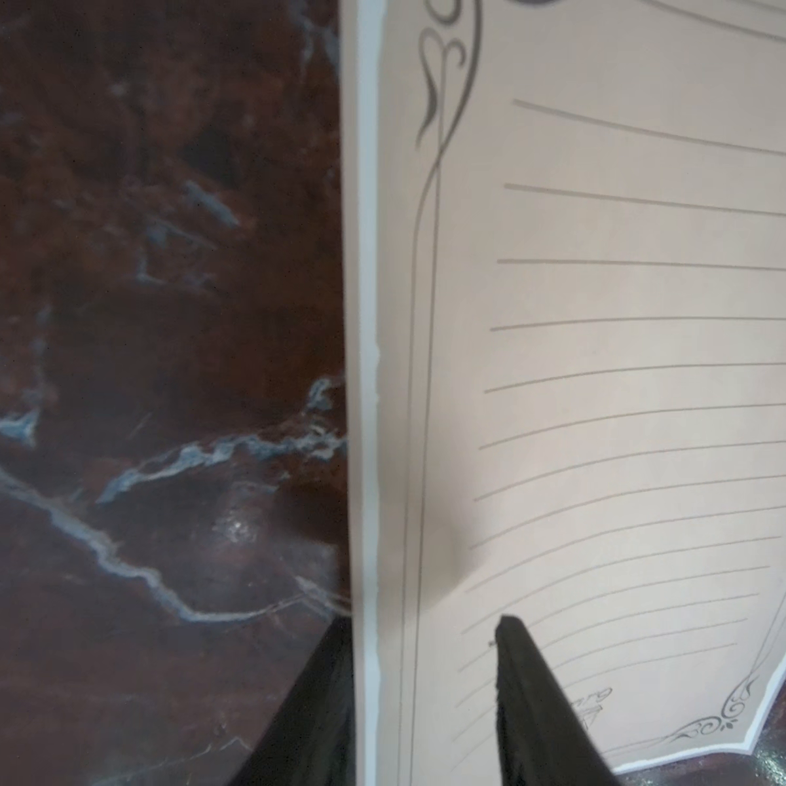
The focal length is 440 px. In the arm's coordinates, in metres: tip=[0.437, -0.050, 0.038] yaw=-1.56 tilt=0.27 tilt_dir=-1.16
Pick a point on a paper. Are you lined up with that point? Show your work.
Paper: at (689, 217)
Where the gripper would land: (406, 569)
Gap right in the image ≈ 0.062 m
Gap up in the image ≈ 0.079 m
Image right, in the arm's axes = (cos(yaw), sin(yaw)) = (cos(-1.56), sin(-1.56)) = (0.011, -1.000)
Image up, in the arm's axes = (-sin(yaw), cos(yaw)) = (1.000, 0.011)
Move = gap right × image right + gap up × image up = 0.062 × (0.011, -1.000) + 0.079 × (1.000, 0.011) = (0.080, -0.061) m
New position = tip + move = (0.437, -0.050) + (0.080, -0.061) = (0.517, -0.111) m
Distance to move = √(0.080² + (-0.061)²) = 0.101 m
Lined up (within 0.02 m)? 0.101 ≥ 0.02, so no
